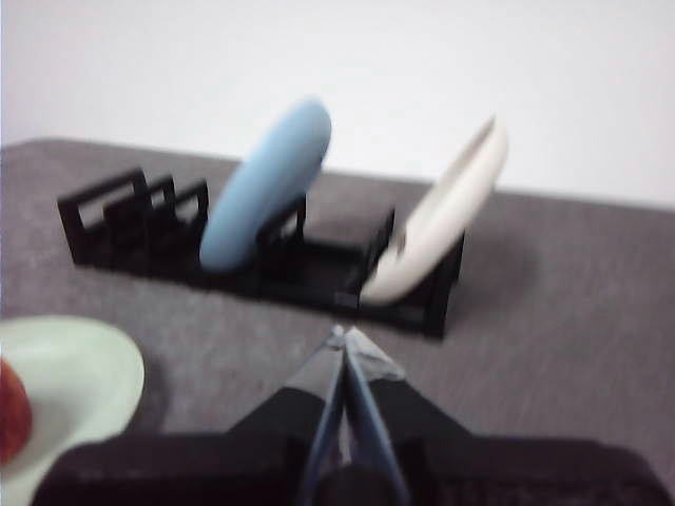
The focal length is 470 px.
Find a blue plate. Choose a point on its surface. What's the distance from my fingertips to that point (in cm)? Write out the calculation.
Where the fingertips would meet: pixel (345, 343), depth ≈ 13.4 cm
Blue plate: pixel (269, 185), depth ≈ 36.9 cm
Forward = object depth - fingertip depth = 36.9 - 13.4 = 23.5 cm
Right of the fingertips ≈ -5.9 cm
Down from the fingertips ≈ -7.8 cm
Straight-line distance = sqrt(forward^2 + right^2 + down^2) = sqrt(23.5^2 + (-5.9)^2 + (-7.8)^2) = 25.5 cm
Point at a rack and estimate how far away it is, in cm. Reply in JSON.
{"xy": [138, 233], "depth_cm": 52.1}
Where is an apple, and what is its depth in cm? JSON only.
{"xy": [12, 412], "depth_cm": 28.2}
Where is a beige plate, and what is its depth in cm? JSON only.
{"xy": [443, 216], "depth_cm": 30.3}
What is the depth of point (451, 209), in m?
0.301
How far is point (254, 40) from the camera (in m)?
0.761
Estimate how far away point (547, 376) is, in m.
0.373
